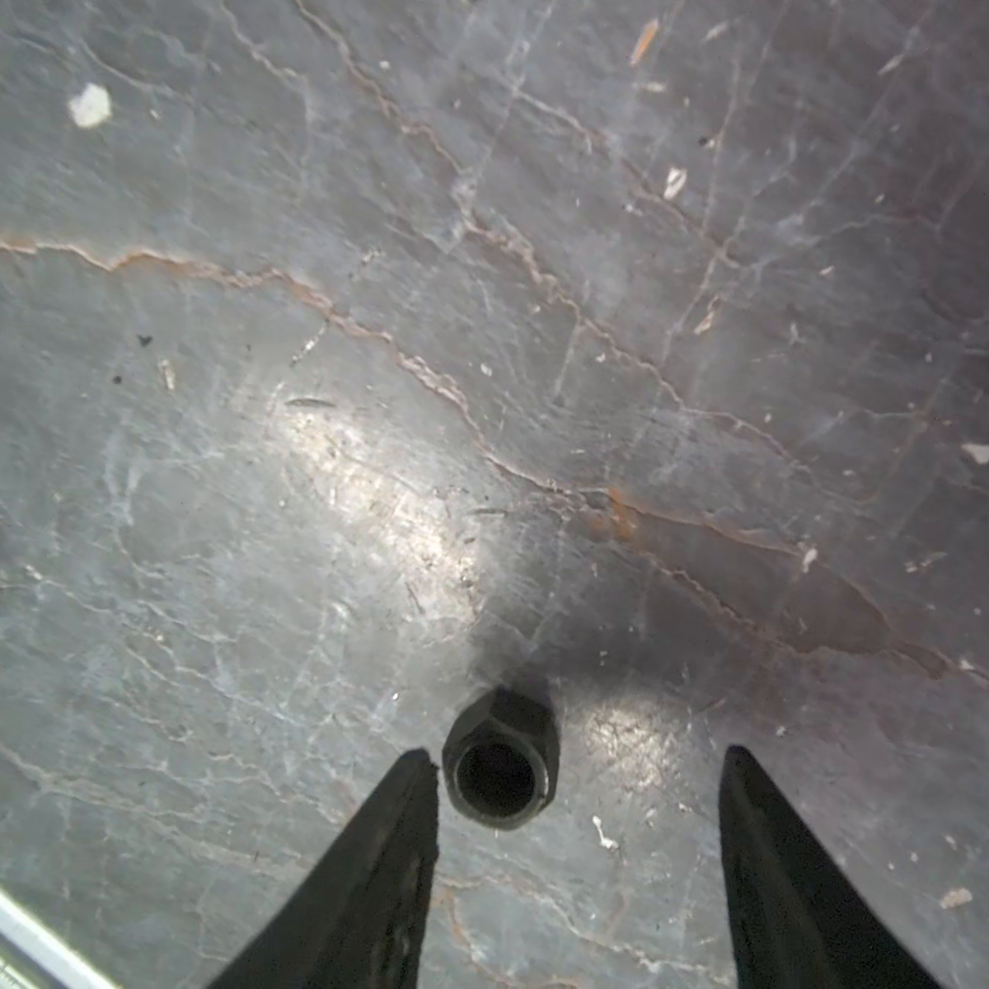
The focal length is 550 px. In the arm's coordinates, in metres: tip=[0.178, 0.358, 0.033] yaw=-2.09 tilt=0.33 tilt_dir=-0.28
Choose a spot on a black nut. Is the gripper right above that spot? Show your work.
Black nut: pixel (500, 750)
Spot straight below the gripper: (580, 717)
Offset right in the picture ≈ -0.016 m
Offset up in the picture ≈ -0.004 m
Picture right, in the arm's axes = (cos(yaw), sin(yaw)) = (cos(-2.09), sin(-2.09)) = (-0.496, -0.868)
Picture up, in the arm's axes = (-sin(yaw), cos(yaw)) = (0.868, -0.496)
Move = offset right * picture right + offset up * picture up = -0.016 * (-0.496, -0.868) + (-0.004) * (0.868, -0.496) = (0.004, 0.016) m
New position = tip + move = (0.178, 0.358) + (0.004, 0.016) = (0.182, 0.374) m
Length of the move = sqrt(0.004^2 + 0.016^2) = 0.016 m
Lined up (within 0.02 m)? 0.016 < 0.02, so yes
